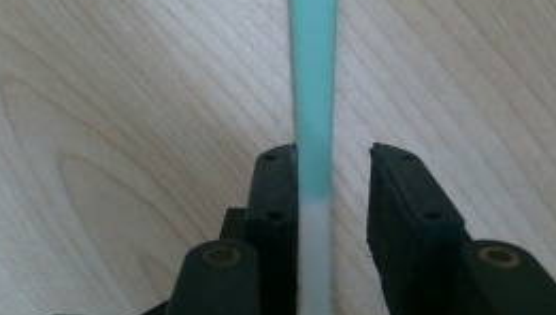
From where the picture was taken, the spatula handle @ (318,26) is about 13.6 cm away.
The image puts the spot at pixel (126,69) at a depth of 14.0 cm.
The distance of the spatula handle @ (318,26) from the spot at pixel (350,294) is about 8.3 cm.
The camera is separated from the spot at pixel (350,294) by 14.4 cm.
